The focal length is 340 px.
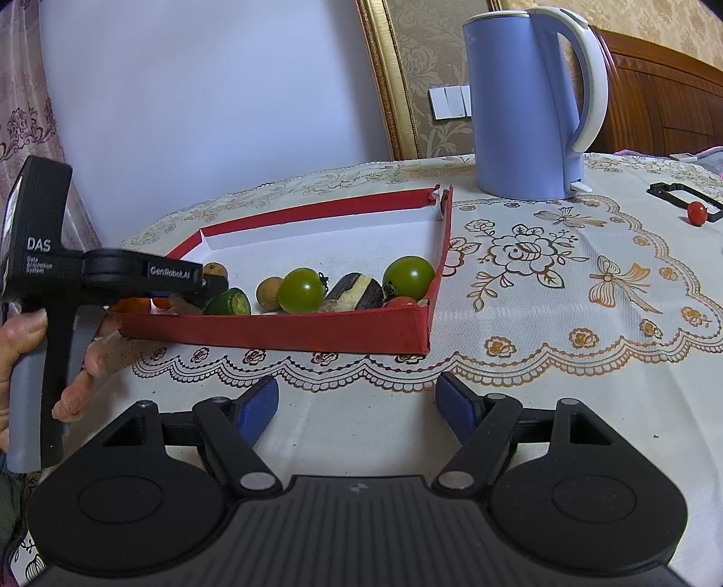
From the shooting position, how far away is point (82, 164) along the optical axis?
0.914m

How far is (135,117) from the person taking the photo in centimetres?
84.3

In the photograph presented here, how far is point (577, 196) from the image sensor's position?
1.079 feet

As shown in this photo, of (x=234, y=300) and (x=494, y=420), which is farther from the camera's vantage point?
(x=234, y=300)

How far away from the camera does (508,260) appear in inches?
9.70

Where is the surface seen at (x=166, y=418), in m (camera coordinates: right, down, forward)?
(-0.055, 0.034, 0.082)

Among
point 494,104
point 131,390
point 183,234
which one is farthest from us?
point 183,234

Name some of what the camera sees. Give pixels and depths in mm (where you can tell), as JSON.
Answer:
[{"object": "lace tablecloth", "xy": [564, 361]}, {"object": "tall blue electric kettle", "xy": [526, 104], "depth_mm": 283}]

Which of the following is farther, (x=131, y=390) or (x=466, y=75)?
(x=466, y=75)

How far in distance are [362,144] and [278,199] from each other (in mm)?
485

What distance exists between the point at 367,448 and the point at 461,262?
16.9 cm

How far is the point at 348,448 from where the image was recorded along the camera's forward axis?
0.146 meters

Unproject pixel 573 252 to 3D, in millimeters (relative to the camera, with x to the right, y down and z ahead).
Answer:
(174, -39, 231)

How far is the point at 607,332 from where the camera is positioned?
0.523 ft

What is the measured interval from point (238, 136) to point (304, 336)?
0.936 metres

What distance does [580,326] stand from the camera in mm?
170

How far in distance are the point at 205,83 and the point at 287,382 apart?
103.6 centimetres

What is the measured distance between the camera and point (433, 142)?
0.817 metres
